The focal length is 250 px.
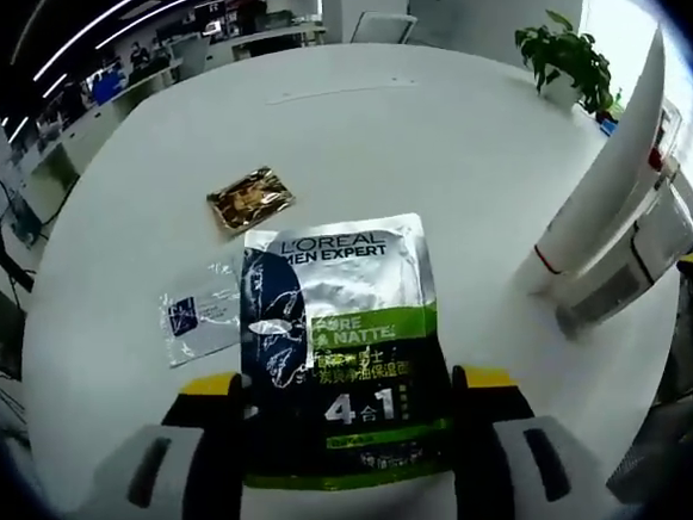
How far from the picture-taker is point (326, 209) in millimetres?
185

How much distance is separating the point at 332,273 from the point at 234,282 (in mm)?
65

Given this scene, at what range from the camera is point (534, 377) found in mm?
111

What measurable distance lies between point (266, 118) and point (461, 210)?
266 millimetres

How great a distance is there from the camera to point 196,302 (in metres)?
0.144

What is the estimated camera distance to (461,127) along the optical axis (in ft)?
0.883

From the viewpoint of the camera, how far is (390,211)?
183 millimetres

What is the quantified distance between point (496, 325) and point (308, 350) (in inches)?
4.46

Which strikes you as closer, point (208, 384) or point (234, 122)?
point (208, 384)

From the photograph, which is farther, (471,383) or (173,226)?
(173,226)

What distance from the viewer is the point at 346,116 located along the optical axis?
276 mm

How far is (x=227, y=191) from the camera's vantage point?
7.93 inches

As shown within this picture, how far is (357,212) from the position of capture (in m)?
0.182

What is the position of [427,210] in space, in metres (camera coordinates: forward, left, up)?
(0.183, -0.062, 0.038)

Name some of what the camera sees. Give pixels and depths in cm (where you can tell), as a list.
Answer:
- tube (608,161)
- potted plant (567,60)
- white round table (435,125): 26.5 cm
- clear sachet (197,310)
- gold sachet (248,197): 19.4 cm

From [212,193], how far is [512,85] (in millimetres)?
822

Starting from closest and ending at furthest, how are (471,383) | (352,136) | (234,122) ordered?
1. (471,383)
2. (352,136)
3. (234,122)

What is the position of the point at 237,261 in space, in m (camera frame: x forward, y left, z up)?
(0.161, 0.074, -0.001)
